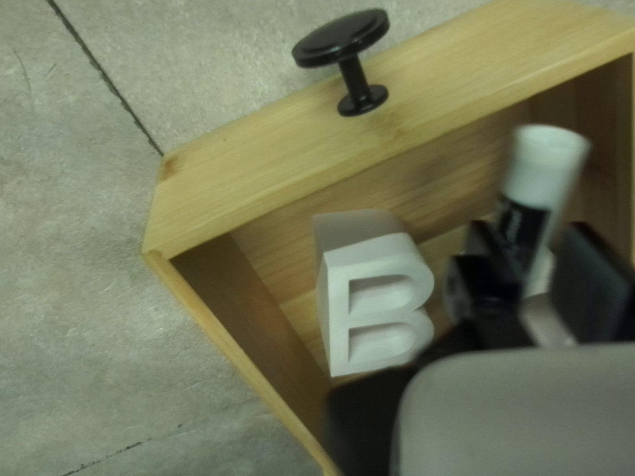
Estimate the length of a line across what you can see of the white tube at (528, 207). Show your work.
Real size ≈ 1.7 cm
Endpoints: (501, 199), (559, 217)
Apparent size = √((559 - 501)² + (217 - 199)²) = 61 px
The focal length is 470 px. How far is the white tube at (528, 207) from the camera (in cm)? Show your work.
Depth = focal length · real size / apparent size = 470 · 1.7 / 61 = 13.1 cm
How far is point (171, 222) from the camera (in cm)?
14.1
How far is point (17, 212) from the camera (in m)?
0.191
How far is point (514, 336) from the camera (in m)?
0.106
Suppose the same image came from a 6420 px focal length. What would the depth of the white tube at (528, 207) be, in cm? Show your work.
Depth = focal length · real size / apparent size = 6420 · 1.7 / 61 = 178.9 cm
